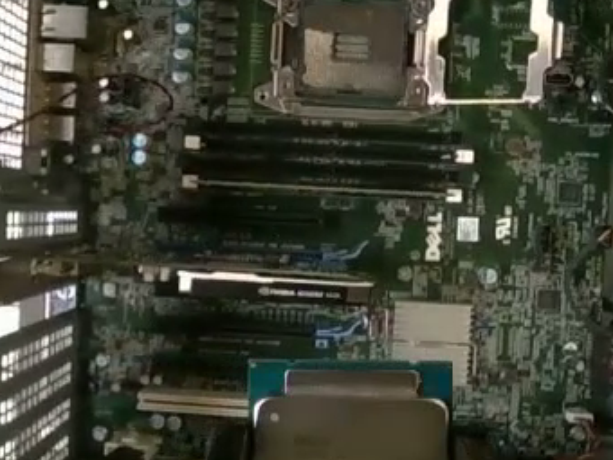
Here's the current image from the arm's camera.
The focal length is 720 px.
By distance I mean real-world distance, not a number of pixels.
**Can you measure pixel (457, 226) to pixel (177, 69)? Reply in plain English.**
The distance is about 17.5 cm.

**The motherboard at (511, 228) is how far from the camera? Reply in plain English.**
Maybe 39.1 cm.

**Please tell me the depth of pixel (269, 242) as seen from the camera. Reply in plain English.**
It's roughly 39.3 cm from the lens.

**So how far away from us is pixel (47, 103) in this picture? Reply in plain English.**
37.2 cm from the camera.

